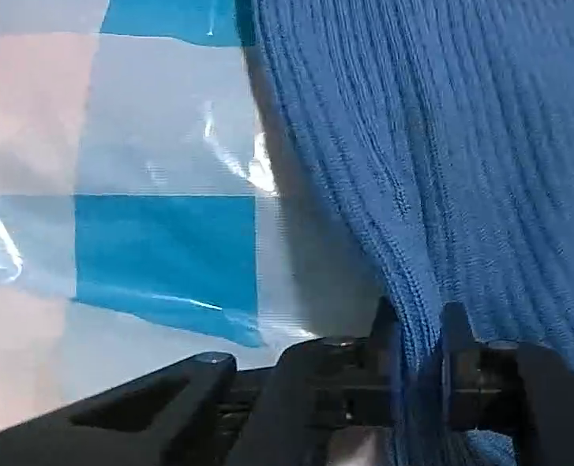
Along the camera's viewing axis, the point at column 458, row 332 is 12.2 centimetres out.
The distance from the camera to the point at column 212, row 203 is 16.3 centimetres.
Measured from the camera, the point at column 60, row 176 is 16.1 centimetres away.
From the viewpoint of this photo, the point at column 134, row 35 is 18.3 centimetres away.
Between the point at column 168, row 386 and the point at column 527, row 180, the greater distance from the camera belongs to the point at column 527, row 180.
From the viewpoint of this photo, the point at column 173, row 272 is 15.8 centimetres away.
